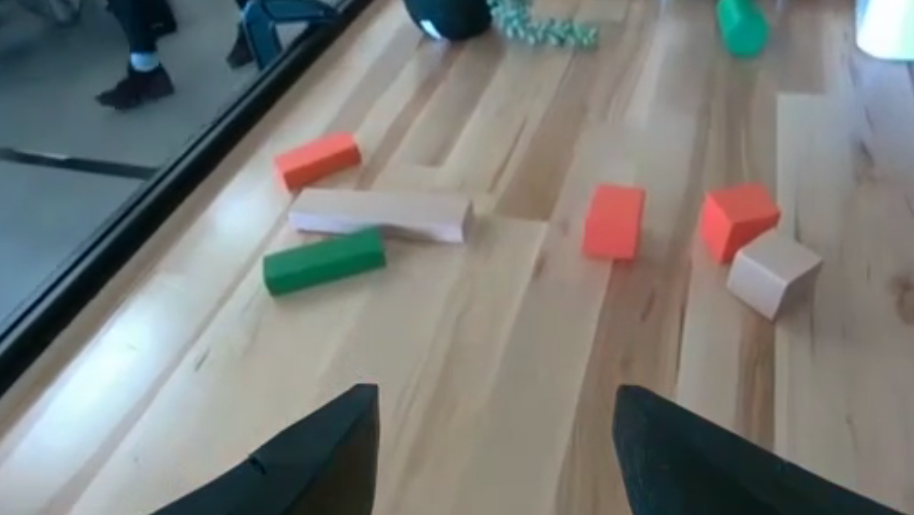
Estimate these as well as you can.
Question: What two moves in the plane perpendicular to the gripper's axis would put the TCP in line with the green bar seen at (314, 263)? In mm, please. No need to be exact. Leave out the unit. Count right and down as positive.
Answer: -97, 40

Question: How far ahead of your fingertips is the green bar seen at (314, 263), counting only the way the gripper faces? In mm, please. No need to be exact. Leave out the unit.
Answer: 254

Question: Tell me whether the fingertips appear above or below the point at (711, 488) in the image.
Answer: above

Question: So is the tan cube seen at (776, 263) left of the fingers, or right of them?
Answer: right

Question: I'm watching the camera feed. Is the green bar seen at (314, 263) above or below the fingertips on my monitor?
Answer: above

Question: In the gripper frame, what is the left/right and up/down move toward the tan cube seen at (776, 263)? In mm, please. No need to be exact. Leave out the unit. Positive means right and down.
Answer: 150, 22

